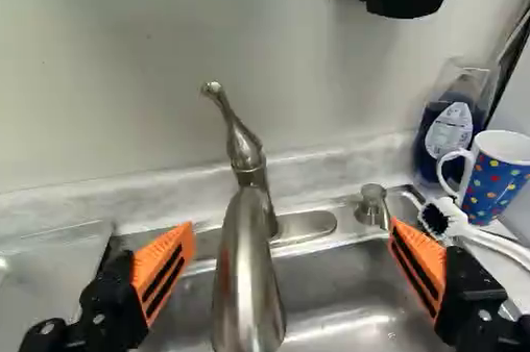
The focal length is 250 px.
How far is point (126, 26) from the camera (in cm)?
30.3
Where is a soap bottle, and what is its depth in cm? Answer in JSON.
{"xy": [453, 126], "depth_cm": 39.6}
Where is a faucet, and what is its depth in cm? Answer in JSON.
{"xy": [248, 294], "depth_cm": 16.3}
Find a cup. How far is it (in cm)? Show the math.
Pixel: (500, 182)
Edge pixels: (473, 141), (515, 195)
Apparent size = sqrt((515 - 473)^2 + (195 - 141)^2) = 68 px
Physical size: about 9.9 cm
Distance from the camera = focal length * physical size / apparent size = 250 * 9.9 / 68 = 36.4 cm
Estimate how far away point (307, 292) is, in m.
0.451
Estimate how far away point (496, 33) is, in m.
0.393
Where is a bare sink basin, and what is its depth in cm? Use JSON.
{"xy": [337, 348], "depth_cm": 46.0}
